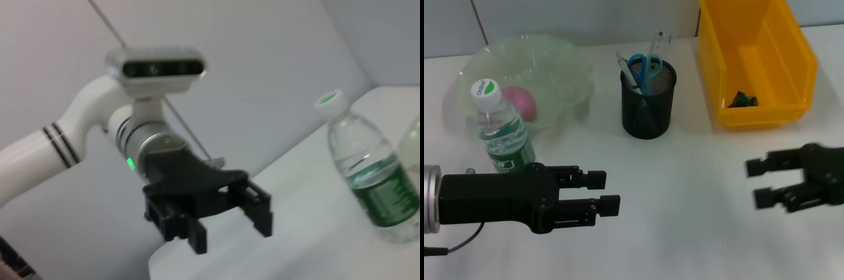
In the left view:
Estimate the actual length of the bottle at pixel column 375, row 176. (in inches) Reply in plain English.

around 7.1 inches

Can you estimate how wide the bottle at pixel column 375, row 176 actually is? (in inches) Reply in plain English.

Probably around 2.3 inches.

